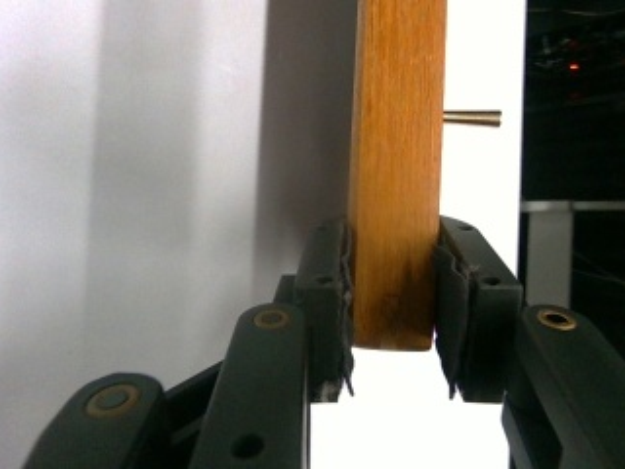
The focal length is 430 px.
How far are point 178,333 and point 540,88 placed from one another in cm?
196.3

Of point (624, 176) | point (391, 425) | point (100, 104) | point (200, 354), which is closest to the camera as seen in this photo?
point (100, 104)

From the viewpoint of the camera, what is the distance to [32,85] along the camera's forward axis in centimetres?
11.4

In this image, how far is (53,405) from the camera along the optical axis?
0.394 feet

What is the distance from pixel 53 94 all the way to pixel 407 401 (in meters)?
0.227

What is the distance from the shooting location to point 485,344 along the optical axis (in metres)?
0.074

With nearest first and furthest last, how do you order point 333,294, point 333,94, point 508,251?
point 333,294
point 333,94
point 508,251

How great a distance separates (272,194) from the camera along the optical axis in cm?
17.2

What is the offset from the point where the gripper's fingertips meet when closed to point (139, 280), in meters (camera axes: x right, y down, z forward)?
(-0.071, 0.008, 0.024)

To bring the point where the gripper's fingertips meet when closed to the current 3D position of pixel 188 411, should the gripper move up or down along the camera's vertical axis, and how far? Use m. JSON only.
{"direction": "down", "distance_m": 0.021}

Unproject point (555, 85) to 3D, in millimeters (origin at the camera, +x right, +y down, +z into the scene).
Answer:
(1002, -617, 1663)

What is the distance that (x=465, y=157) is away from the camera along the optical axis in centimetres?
29.6

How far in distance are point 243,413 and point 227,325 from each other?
11.0 centimetres

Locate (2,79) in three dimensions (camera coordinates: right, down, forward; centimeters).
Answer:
(-7.6, -3.8, 11.0)

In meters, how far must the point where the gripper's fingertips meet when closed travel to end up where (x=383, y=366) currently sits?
0.138

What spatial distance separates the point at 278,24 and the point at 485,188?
0.218 meters

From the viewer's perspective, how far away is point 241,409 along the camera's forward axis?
0.052 metres

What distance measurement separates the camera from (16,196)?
113 millimetres

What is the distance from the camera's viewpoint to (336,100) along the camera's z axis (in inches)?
7.74

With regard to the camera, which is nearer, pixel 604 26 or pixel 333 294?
pixel 333 294

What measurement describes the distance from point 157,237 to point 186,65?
0.058 metres

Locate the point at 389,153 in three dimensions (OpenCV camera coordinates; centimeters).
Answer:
(1.6, -1.7, 8.9)

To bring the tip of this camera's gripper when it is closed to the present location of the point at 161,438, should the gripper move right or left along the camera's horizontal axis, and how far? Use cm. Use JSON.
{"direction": "left", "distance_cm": 3.8}

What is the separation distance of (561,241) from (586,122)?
0.476 metres

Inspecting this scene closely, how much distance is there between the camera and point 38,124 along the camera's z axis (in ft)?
0.379

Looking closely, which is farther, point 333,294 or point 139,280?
point 139,280

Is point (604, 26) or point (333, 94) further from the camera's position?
point (604, 26)
